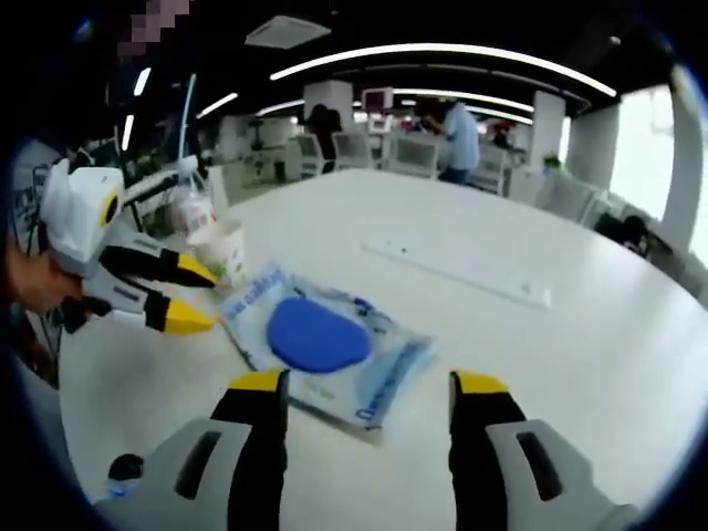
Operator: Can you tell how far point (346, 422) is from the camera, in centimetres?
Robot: It's roughly 15.1 cm from the lens.
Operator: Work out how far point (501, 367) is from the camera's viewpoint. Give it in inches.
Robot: 7.2 in or so.
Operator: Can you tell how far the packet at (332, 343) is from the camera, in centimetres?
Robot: The depth is 20.2 cm.
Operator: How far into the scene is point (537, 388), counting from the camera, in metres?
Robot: Maybe 0.157 m.
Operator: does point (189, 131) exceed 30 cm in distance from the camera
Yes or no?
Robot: yes
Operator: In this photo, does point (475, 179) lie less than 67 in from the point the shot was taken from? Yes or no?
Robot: no
